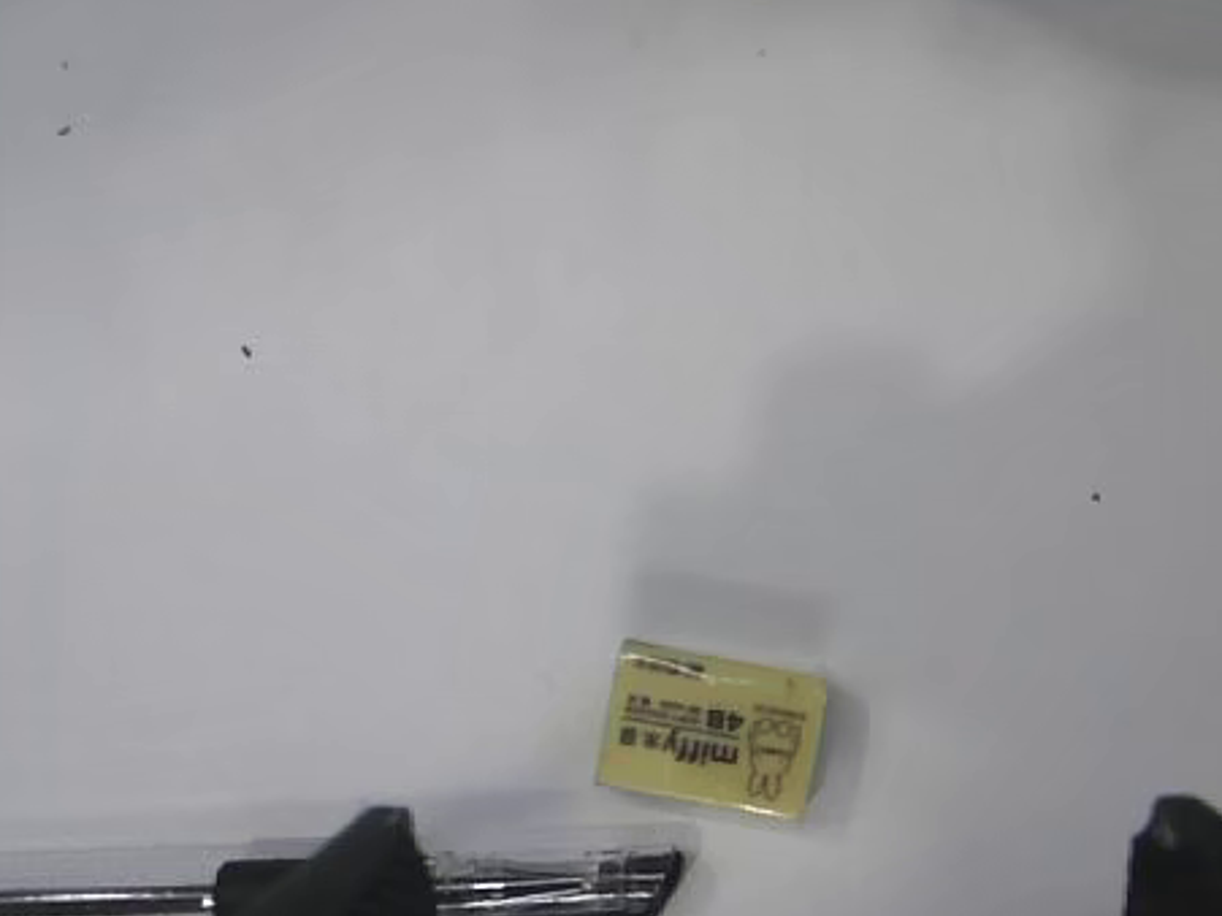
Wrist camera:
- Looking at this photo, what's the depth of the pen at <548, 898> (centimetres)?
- 20.1 cm
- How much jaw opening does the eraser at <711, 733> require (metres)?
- 0.022 m
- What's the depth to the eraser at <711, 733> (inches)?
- 7.8 in
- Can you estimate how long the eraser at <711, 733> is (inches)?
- 1.3 in
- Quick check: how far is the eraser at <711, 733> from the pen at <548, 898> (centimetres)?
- 3.5 cm
